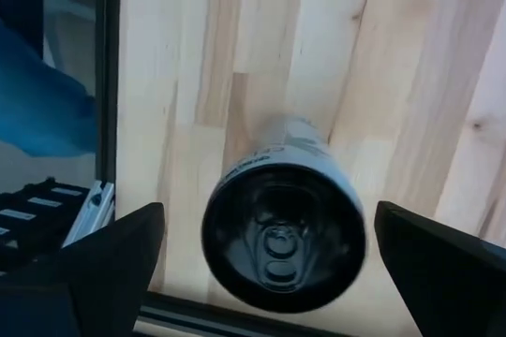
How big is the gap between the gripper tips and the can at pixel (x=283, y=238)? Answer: 0.9cm
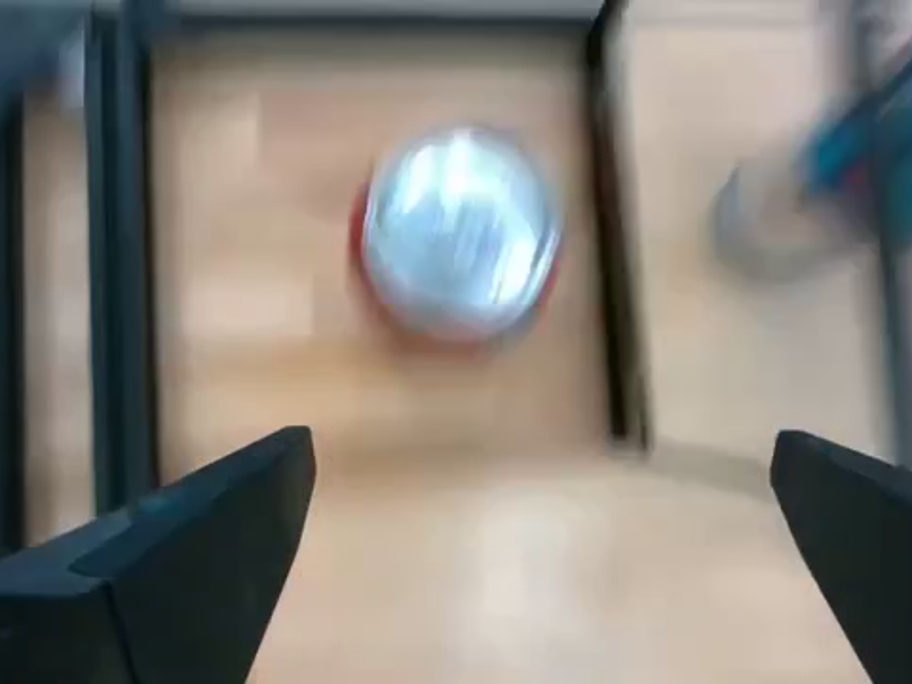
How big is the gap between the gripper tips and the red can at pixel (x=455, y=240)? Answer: 7.7cm
